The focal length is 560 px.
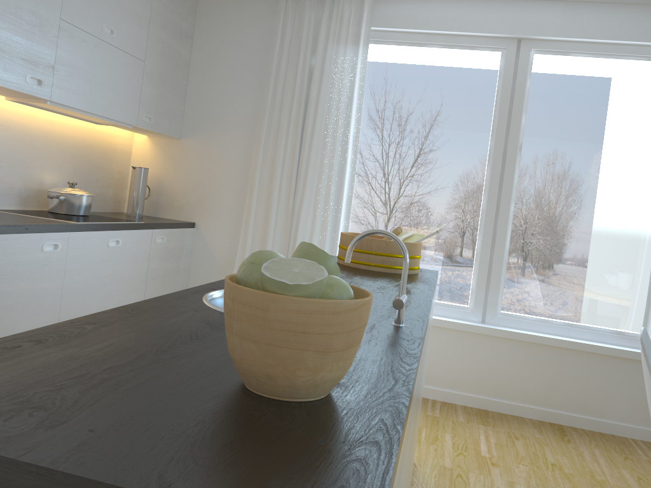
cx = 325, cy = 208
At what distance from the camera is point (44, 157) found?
134 inches

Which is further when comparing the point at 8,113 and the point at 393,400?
the point at 8,113

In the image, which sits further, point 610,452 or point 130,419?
point 610,452

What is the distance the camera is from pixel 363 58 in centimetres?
389

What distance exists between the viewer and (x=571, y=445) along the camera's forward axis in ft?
10.7

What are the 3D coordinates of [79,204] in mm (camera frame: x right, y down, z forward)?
(-1460, -21, 3335)

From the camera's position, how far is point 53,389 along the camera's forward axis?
66 centimetres

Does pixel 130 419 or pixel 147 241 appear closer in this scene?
pixel 130 419

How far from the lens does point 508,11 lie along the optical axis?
371 cm

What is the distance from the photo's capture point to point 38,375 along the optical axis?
0.70 m

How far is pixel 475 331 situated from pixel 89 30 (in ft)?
9.63

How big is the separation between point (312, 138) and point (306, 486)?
11.3 feet

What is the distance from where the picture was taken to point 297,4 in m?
3.99

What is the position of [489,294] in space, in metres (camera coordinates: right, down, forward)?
(1.09, 0.57, 3.76)

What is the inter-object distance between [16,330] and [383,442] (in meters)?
2.40

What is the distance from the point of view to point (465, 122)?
3845 millimetres

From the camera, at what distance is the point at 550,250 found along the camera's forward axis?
12.2 ft

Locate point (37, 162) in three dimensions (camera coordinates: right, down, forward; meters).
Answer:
(-1.71, -0.27, 3.34)

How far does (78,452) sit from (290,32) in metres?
3.76

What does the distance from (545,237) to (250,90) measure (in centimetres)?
229

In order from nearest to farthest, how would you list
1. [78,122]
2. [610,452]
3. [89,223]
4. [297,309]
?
[297,309]
[89,223]
[610,452]
[78,122]

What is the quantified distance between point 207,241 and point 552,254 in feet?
7.89

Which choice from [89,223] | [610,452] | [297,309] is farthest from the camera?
[610,452]
